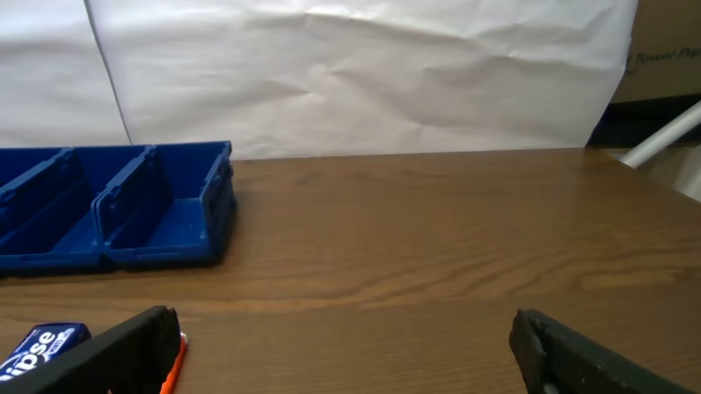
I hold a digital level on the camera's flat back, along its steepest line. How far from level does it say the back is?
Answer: About 61 deg
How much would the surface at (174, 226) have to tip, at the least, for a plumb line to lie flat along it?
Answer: About 89 deg
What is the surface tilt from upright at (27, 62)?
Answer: About 1 deg
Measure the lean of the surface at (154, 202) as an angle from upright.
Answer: About 0 deg
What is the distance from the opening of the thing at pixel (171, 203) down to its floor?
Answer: About 8 cm
